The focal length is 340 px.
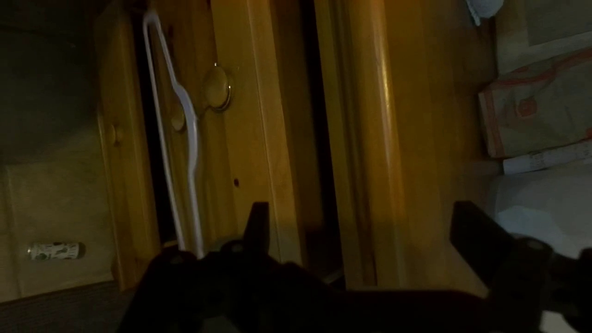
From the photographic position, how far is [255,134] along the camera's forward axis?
0.356m

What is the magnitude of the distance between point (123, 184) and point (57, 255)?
272 mm

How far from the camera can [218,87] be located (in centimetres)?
37.3

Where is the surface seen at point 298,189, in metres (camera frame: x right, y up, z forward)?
(0.000, -0.022, 0.339)

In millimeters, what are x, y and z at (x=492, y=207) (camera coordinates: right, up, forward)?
(284, -58, 497)

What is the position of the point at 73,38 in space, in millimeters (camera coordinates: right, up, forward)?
(-583, 338, 882)

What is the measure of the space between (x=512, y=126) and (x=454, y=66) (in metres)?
0.118

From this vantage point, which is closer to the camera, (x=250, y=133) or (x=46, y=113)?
(x=250, y=133)

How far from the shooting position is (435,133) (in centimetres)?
35.8

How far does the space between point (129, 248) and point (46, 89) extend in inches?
17.45

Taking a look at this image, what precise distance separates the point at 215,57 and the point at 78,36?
28.49 inches

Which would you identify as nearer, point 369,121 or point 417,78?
point 369,121

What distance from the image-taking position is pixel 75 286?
86.8cm

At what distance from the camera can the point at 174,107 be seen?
1.904ft

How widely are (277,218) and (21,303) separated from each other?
2.637 feet

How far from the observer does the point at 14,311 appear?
777mm

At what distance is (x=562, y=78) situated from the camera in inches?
16.18

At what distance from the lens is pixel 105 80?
2.467 feet

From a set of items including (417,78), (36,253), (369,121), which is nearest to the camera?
(369,121)

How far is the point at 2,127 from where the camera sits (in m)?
0.778

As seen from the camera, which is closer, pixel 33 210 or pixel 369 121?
pixel 369 121

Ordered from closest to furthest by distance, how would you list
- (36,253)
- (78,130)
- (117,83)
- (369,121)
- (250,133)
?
(369,121) → (250,133) → (117,83) → (36,253) → (78,130)

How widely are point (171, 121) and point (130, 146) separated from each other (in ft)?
0.548
